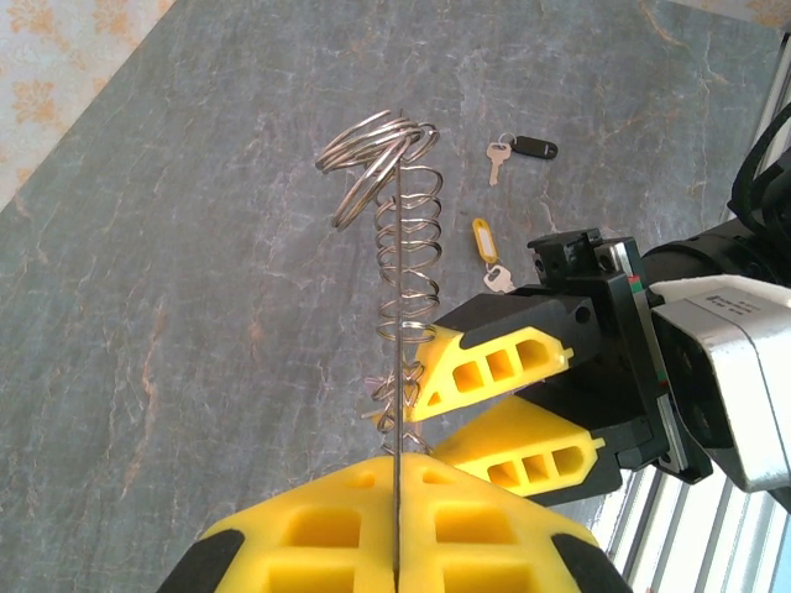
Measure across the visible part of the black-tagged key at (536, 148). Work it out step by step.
Physical span ≈ 4.9 cm
Edge pixels: (510, 143), (557, 152)
Span in pixels = sqrt((557 - 510)^2 + (152 - 143)^2) = 48 px
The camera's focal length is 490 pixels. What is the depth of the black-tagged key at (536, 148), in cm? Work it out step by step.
Distance from the camera = focal length * physical span / span in pixels = 490 * 4.9 / 48 = 50.0 cm
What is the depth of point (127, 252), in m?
0.51
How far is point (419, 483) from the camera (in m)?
0.08
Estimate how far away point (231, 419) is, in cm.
44.5
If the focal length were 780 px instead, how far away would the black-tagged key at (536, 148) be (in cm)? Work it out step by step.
Distance from the camera = focal length * physical span / span in pixels = 780 * 4.9 / 48 = 79.6 cm
